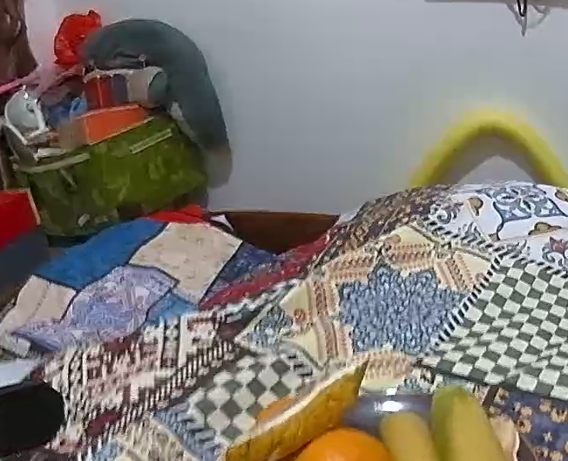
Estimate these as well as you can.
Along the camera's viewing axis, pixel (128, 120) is 65.5 inches out.
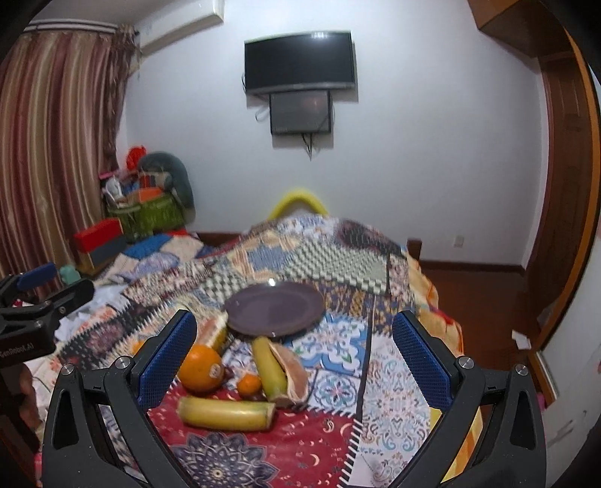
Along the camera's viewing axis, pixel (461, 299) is 49.3 inches out.
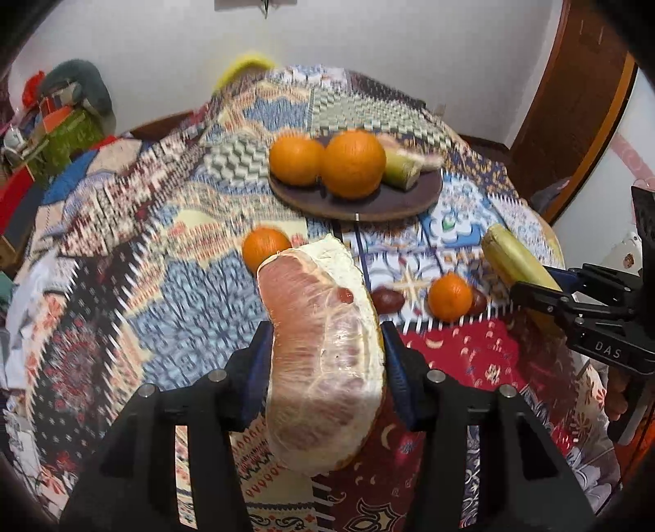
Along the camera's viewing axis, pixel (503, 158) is 65.8 inches out.
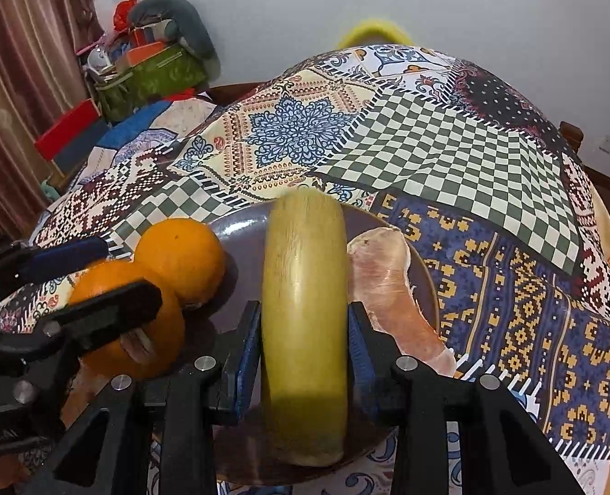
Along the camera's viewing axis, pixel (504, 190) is 7.8 inches out.
